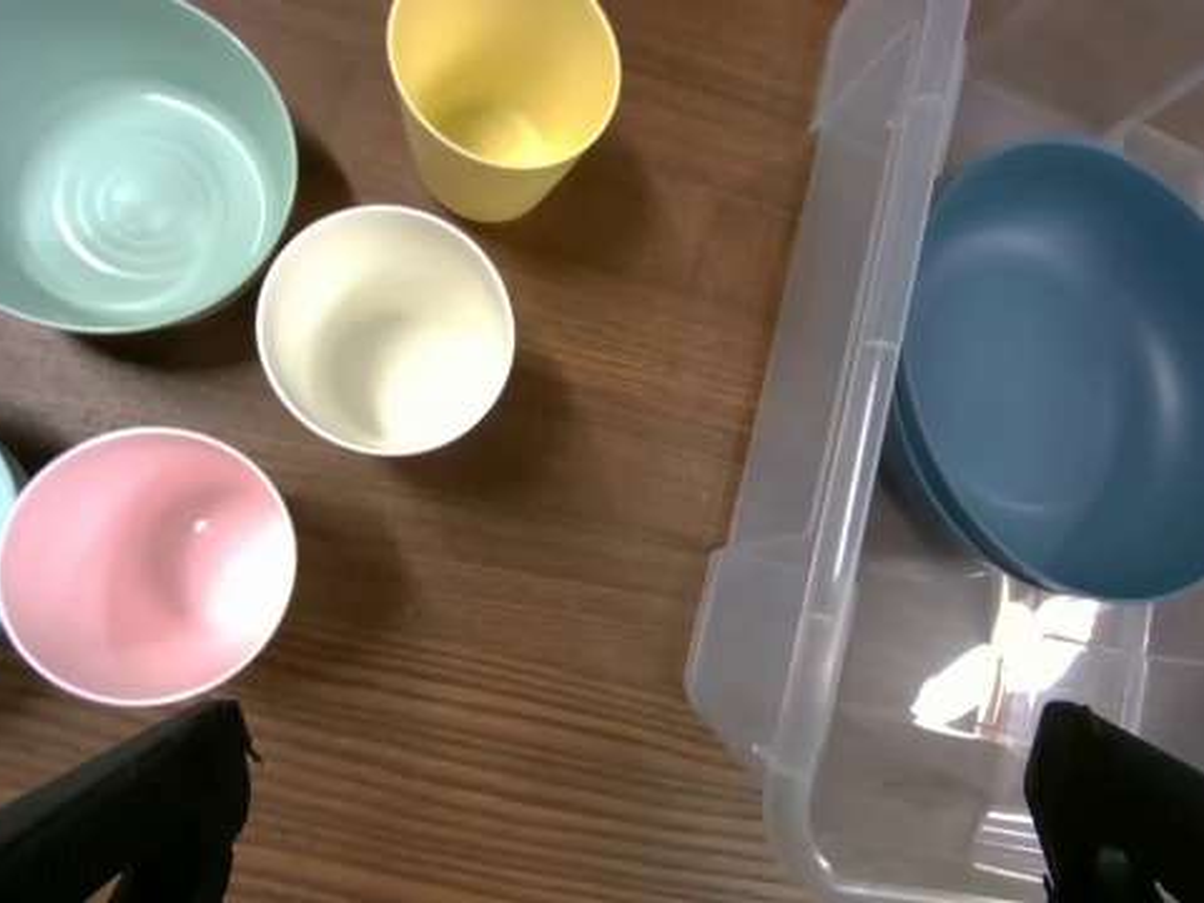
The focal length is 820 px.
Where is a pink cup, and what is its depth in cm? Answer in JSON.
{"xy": [149, 543], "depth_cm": 29.5}
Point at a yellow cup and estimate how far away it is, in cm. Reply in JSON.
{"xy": [505, 63], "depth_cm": 32.2}
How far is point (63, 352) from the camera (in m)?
0.30
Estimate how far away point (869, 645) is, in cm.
37.4
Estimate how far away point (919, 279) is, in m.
0.39
